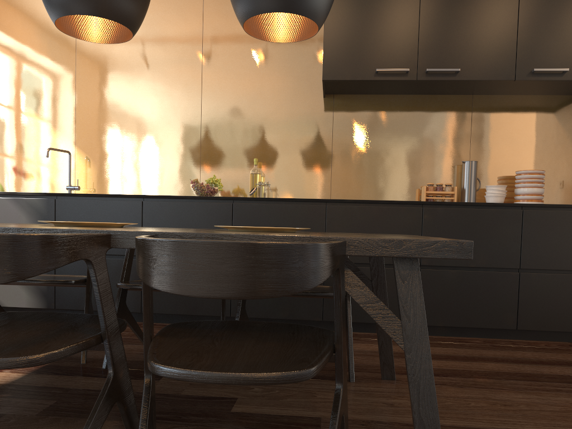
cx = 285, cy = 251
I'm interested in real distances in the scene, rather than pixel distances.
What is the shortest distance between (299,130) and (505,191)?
163 cm

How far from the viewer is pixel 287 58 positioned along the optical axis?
155 inches

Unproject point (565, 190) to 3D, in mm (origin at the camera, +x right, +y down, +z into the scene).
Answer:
(2147, -469, 3801)

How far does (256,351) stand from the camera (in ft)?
3.94

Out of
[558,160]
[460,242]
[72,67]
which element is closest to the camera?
[460,242]

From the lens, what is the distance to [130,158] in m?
4.10

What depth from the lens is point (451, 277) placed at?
3223 millimetres

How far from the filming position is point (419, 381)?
126cm

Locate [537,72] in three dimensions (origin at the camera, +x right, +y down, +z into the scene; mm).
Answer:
(1696, -1208, 3328)

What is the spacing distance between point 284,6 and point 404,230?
1.91 meters

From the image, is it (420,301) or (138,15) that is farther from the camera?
(138,15)

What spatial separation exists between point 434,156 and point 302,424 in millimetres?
2759

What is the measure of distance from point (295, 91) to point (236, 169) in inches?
30.6

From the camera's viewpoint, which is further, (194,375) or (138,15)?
(138,15)

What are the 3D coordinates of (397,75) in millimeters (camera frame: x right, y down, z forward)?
(774, -1216, 3413)

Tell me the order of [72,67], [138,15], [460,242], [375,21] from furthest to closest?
[72,67], [375,21], [138,15], [460,242]

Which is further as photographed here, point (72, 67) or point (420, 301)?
point (72, 67)

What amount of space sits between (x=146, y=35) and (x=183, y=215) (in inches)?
67.8

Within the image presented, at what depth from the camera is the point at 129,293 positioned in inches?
135

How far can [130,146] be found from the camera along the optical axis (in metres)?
4.10

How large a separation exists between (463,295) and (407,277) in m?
2.13

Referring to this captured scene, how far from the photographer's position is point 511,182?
383cm

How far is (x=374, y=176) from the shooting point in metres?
3.93
